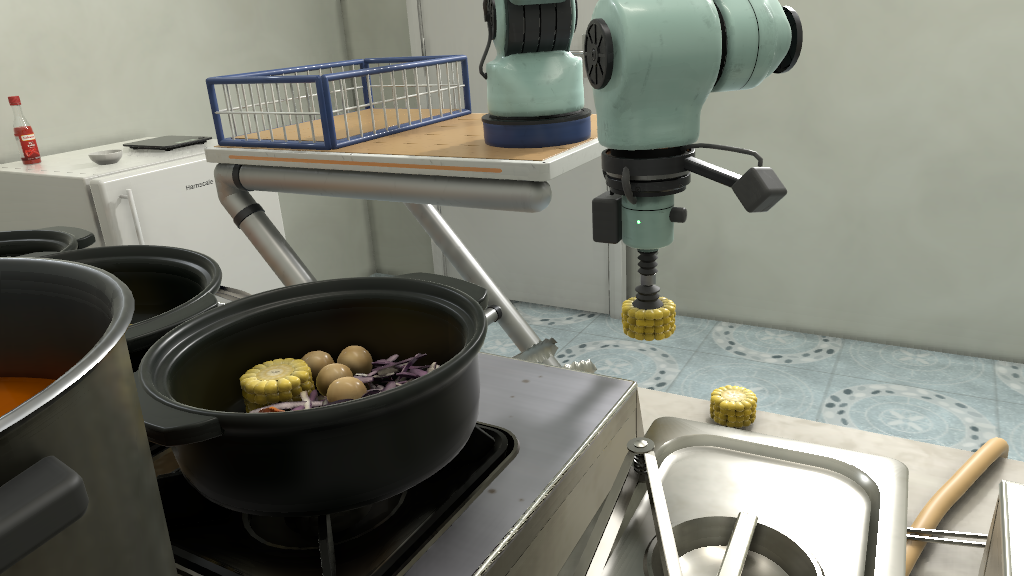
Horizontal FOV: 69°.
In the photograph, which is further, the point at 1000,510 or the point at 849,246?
the point at 849,246

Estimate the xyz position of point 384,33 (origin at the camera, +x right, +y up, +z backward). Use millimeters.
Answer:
(-550, 1097, -3195)

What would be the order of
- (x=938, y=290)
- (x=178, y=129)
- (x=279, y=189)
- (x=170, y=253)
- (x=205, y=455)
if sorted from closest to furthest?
(x=205, y=455)
(x=170, y=253)
(x=279, y=189)
(x=938, y=290)
(x=178, y=129)

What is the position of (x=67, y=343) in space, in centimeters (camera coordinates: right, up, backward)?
(-18.8, -2.4, -31.4)

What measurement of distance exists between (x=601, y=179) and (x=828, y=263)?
860 mm

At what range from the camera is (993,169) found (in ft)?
7.413

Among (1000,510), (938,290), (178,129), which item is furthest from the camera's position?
(178,129)

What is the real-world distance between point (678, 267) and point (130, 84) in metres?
2.050

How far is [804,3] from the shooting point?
236.4 centimetres

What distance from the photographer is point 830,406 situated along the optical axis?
2.222m

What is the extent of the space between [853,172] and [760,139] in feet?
1.054

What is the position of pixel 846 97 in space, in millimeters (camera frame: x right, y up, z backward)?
(1080, 615, -2393)

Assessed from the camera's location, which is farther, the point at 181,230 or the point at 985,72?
the point at 985,72

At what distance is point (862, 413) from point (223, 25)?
2559 mm

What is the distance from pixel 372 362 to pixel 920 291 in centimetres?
246.8

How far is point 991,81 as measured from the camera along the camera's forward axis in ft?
7.183

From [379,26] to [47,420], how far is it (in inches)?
127.82

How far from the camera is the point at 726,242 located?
275.0 centimetres

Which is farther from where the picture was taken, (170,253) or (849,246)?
(849,246)

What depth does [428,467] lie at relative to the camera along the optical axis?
385mm

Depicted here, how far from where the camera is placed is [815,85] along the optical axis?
7.962ft

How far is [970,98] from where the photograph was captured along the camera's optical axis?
7.313 ft

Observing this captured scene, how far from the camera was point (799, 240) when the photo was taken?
8.584ft
